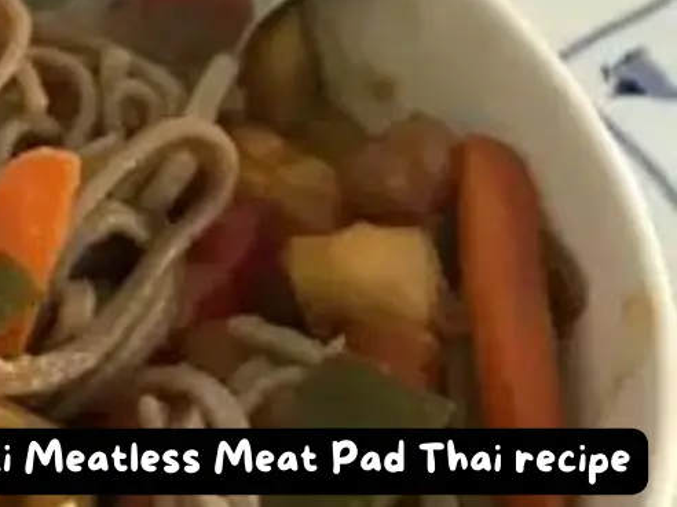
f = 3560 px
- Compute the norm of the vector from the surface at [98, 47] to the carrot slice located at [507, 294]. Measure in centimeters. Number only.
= 6.2
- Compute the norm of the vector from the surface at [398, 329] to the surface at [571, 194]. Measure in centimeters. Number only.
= 2.2
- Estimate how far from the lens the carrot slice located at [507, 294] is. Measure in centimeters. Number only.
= 36.0
